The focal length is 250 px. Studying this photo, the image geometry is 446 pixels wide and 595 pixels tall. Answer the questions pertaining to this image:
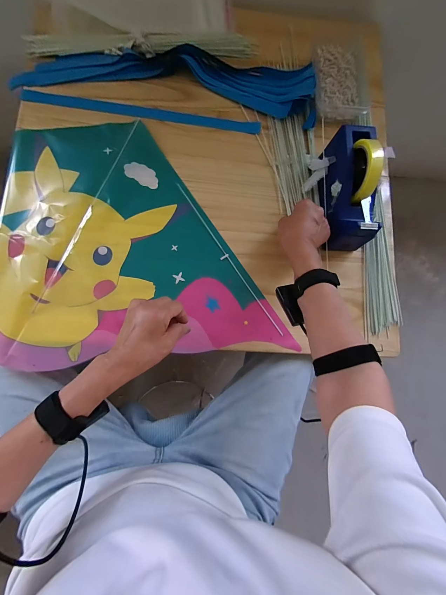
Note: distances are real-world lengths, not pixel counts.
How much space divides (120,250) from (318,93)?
19.97 inches

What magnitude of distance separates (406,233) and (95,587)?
150.4 centimetres

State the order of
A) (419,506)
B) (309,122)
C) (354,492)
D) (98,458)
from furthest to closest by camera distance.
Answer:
(309,122) → (98,458) → (354,492) → (419,506)

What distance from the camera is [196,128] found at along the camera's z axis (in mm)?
519

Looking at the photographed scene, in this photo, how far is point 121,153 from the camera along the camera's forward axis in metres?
0.498

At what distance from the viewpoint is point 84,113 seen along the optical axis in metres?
0.513

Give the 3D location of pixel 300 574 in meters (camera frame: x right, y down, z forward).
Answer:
(0.058, 0.206, 0.187)

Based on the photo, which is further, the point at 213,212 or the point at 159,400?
the point at 159,400

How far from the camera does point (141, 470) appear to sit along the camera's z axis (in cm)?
35.6

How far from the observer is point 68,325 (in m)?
0.448

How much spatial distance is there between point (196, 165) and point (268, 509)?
639 mm

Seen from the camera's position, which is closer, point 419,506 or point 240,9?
point 419,506

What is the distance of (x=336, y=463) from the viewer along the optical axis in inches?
8.85

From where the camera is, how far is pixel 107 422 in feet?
1.515

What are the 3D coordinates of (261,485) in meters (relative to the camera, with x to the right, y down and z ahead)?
(0.063, 0.306, 0.410)

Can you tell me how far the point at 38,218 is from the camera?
18.70 inches

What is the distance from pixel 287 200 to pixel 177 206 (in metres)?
0.222

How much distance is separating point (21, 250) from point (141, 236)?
220mm

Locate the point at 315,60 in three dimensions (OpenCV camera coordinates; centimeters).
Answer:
(19.4, -49.9, 52.8)

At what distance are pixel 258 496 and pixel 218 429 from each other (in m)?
0.115

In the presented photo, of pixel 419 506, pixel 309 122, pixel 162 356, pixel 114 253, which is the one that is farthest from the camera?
pixel 309 122

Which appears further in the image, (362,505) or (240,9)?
(240,9)

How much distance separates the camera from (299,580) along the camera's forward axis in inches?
7.24
